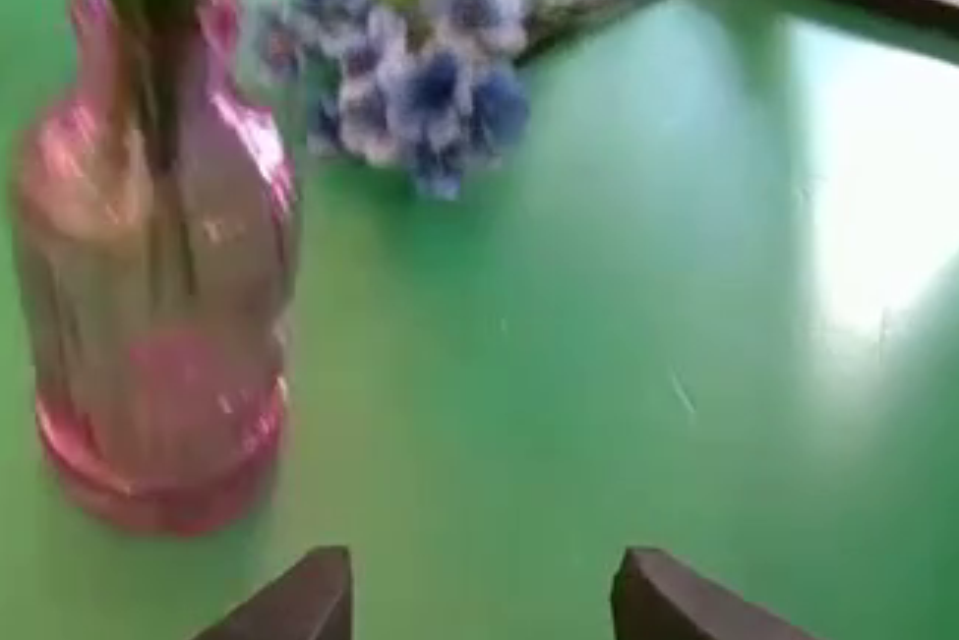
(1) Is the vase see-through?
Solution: Yes, it is.
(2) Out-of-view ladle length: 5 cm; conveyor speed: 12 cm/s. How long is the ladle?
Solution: 5 cm
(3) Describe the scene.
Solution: A pinkish, see-through glass vase with stems in it stands on the left of a shiny green surface. Blue and pale flowers lie near the top, and bright light reflects off the surface on the right. Two dark gripper tips show at the bottom edge.
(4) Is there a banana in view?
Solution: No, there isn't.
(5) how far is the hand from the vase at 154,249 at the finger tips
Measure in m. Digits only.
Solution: 0.113
